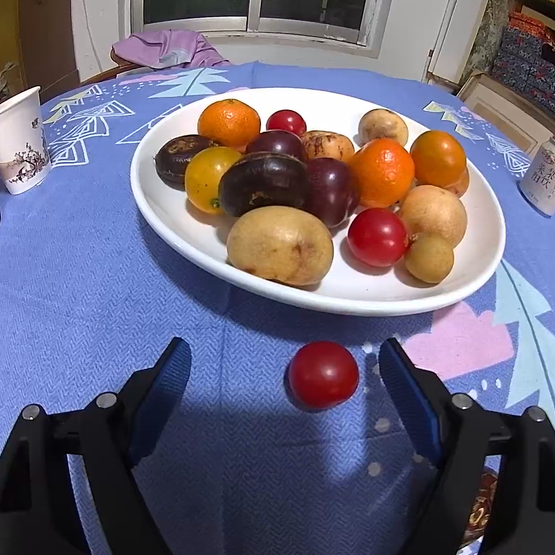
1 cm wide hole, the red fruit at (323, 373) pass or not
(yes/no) No
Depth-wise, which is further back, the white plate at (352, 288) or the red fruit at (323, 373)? The white plate
